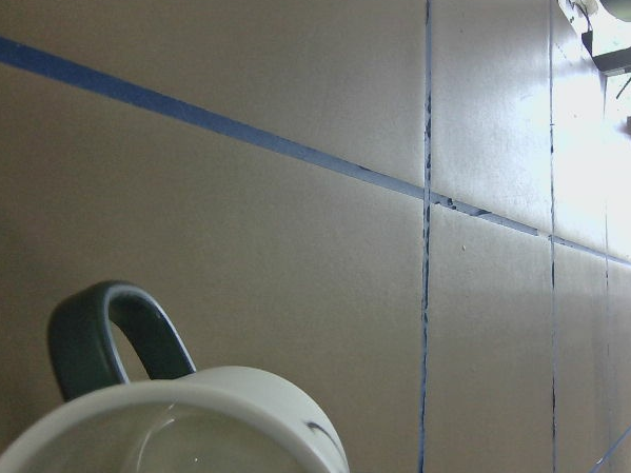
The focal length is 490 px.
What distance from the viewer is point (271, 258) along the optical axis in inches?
11.73

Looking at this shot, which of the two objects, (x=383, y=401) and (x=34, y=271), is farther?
(x=383, y=401)

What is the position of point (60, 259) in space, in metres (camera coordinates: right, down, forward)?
(-0.108, 0.010, 0.206)

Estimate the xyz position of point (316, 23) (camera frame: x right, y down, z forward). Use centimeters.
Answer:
(0.1, -14.6, 33.6)

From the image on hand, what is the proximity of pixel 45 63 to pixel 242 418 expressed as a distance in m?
0.17

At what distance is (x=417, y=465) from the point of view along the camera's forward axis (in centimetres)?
42.2

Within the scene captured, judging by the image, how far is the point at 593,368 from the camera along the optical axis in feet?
2.97

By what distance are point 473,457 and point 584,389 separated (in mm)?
459

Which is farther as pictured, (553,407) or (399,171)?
(553,407)

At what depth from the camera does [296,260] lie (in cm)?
31.5

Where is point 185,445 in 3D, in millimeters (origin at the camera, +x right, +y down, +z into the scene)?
(-41, 66, 154)

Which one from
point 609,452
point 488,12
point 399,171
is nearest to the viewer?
point 399,171

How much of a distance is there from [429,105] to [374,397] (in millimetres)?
264

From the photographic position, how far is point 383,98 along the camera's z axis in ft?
1.30

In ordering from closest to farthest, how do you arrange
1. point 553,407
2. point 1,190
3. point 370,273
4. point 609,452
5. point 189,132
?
point 1,190, point 189,132, point 370,273, point 553,407, point 609,452

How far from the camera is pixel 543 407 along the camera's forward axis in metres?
0.68

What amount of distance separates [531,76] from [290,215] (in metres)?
0.53

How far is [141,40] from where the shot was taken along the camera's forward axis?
23.7 centimetres

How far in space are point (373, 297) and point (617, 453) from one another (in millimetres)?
991

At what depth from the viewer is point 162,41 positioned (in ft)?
0.81

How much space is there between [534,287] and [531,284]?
1.1 centimetres

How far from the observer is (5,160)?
191mm
